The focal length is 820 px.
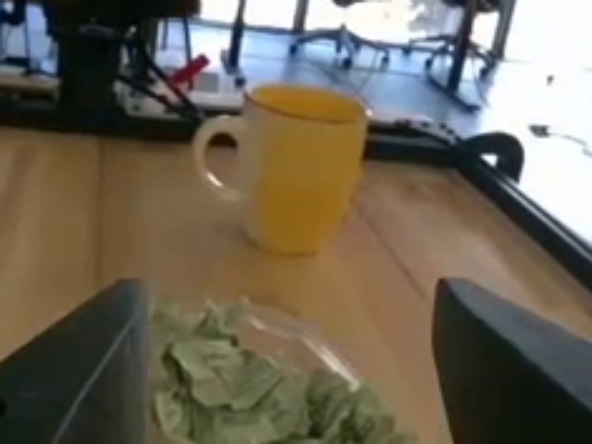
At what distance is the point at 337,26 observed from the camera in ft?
15.505

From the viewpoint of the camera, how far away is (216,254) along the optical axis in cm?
55.0

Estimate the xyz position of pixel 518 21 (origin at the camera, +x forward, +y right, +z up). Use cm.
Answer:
(495.8, 131.7, 120.8)

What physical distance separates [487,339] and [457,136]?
75.9 centimetres

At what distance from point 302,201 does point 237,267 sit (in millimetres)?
61

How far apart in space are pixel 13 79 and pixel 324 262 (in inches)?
16.42

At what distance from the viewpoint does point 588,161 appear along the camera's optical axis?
4093 millimetres

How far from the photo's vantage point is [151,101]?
75.2 cm

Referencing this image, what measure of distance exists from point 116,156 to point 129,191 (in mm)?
81

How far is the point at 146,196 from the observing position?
623 millimetres

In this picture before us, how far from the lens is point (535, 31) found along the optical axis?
4992mm

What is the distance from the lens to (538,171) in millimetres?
3828

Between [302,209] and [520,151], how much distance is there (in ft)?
1.137

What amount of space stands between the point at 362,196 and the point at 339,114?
0.148 m

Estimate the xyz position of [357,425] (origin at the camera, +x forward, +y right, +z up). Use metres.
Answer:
(0.323, 0.023, -0.078)

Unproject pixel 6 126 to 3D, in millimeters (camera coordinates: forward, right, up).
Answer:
(717, -262, 86)

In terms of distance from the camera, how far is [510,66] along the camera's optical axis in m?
5.073

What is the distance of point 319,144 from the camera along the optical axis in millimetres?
527
